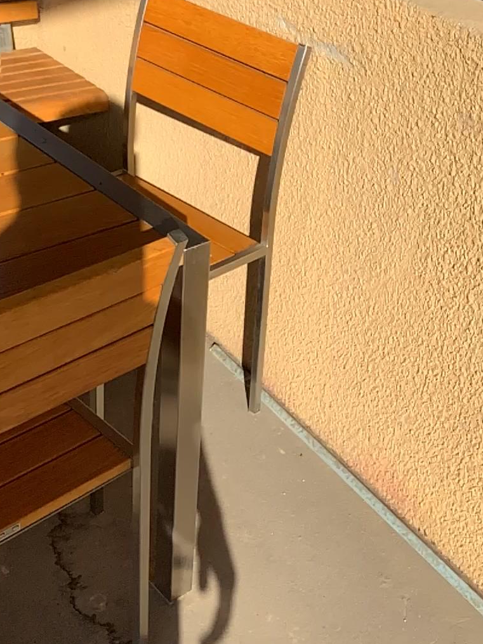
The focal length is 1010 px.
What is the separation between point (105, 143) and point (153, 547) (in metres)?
1.27

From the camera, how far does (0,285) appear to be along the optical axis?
1317mm

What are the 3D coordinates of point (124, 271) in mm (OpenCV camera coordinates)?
(-141, -62, 1241)

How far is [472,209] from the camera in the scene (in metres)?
1.65

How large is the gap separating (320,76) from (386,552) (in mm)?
930

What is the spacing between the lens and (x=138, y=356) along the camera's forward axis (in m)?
1.40

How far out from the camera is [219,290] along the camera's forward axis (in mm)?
2467

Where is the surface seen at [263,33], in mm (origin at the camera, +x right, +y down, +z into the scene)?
(41, -554, 1929)

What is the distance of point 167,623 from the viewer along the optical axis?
5.92 ft

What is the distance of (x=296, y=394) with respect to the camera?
89.7 inches

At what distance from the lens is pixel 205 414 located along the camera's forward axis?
7.66ft

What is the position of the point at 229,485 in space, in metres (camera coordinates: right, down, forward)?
(-0.02, 0.34, 2.13)

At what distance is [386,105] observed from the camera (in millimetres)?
1746

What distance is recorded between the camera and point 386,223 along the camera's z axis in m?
1.84
